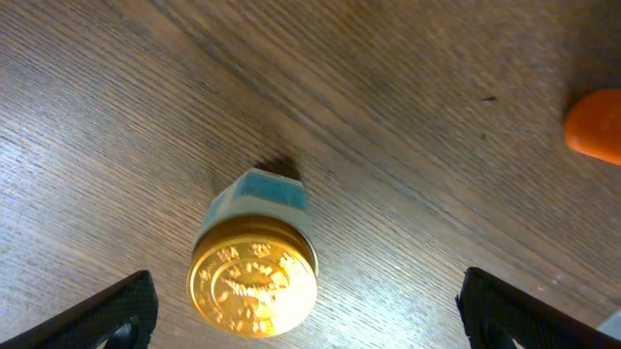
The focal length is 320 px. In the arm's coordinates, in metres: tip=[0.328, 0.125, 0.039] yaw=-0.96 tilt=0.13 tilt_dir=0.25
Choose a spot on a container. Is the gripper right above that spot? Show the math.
Container: pixel (253, 271)
Going straight down, the gripper lands at: (308, 286)
Offset right in the image ≈ -0.016 m
Offset up in the image ≈ 0.007 m
Image right, in the arm's axes = (cos(yaw), sin(yaw)) = (cos(-0.96), sin(-0.96)) = (0.574, -0.819)
Image up, in the arm's axes = (-sin(yaw), cos(yaw)) = (0.819, 0.574)
Move = offset right × image right + offset up × image up = -0.016 × (0.574, -0.819) + 0.007 × (0.819, 0.574) = (-0.003, 0.017) m
Target = tip + move = (0.328, 0.125) + (-0.003, 0.017) = (0.325, 0.142) m
Length of the move = √((-0.003)² + 0.017²) = 0.017 m
Lined up (within 0.02 m)? 0.017 < 0.02, so yes
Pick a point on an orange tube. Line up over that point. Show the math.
Orange tube: pixel (594, 117)
Going straight down, the gripper lands at: (308, 286)
Offset right in the image ≈ 0.114 m
Offset up in the image ≈ 0.046 m
Image right, in the arm's axes = (cos(yaw), sin(yaw)) = (cos(-0.96), sin(-0.96)) = (0.574, -0.819)
Image up, in the arm's axes = (-sin(yaw), cos(yaw)) = (0.819, 0.574)
Move = offset right × image right + offset up × image up = 0.114 × (0.574, -0.819) + 0.046 × (0.819, 0.574) = (0.103, -0.067) m
Target = tip + move = (0.328, 0.125) + (0.103, -0.067) = (0.431, 0.058) m
Length of the move = √(0.103² + (-0.067)²) = 0.123 m
Lined up already (within 0.02 m)? 0.123 ≥ 0.02, so no
